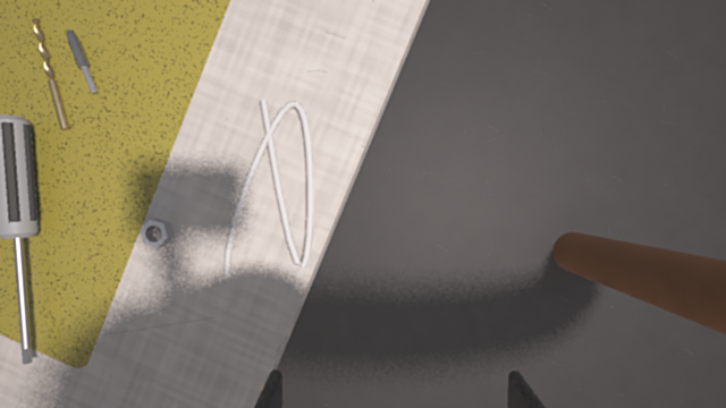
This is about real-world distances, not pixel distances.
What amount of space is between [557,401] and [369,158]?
2.340ft

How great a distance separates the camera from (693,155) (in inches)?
35.83

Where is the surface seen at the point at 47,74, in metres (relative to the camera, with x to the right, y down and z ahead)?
(-0.203, -0.083, 0.260)

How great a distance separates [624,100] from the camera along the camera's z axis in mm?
916

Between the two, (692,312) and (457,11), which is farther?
(457,11)

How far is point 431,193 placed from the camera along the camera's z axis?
944 millimetres

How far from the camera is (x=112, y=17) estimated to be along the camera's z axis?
0.261 meters

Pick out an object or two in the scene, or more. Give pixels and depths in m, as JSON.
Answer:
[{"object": "nut", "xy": [149, 232], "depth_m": 0.258}, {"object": "screwdriver", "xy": [18, 209], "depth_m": 0.248}, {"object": "plug", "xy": [81, 59], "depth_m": 0.255}]

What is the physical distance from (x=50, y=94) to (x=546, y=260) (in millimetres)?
937

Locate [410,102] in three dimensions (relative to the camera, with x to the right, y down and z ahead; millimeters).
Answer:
(109, -236, 943)

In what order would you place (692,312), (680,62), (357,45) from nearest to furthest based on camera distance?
1. (357,45)
2. (692,312)
3. (680,62)

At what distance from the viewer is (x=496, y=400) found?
945 millimetres

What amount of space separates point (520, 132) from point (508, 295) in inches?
14.86

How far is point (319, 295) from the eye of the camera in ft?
3.161

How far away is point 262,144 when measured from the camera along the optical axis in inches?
9.95

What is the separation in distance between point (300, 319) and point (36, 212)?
0.761 metres

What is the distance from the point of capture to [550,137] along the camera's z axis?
3.041 feet

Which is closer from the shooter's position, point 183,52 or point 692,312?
point 183,52
